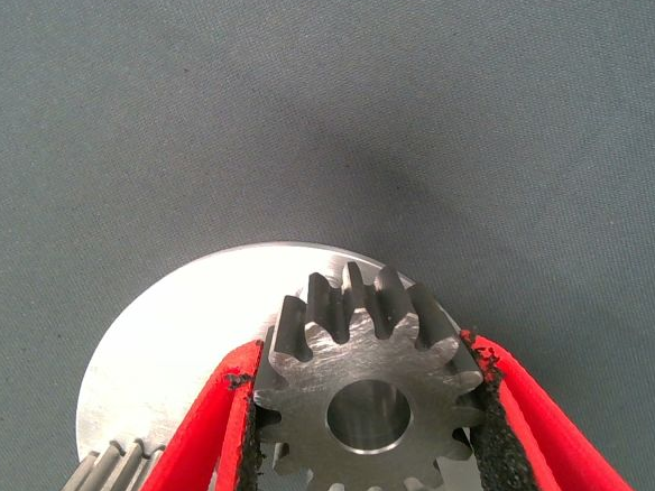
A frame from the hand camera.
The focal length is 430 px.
The distance between the lens and the smaller gear located at (368, 415) is 8 cm.
Taking depth into account, the smaller gear located at (368, 415) and the plate located at (172, 354) are 8 cm apart.
The distance separating the surface at (329, 261) and the surface at (347, 19) is roughly 7 cm.
The camera is separated from the surface at (347, 19) by 12 cm.
Straight-line distance, the surface at (472, 110) to the surface at (323, 137): 5 cm.
The depth of the plate located at (172, 354) is 13 cm.
The surface at (472, 110) has a depth from the camera of 13 cm.
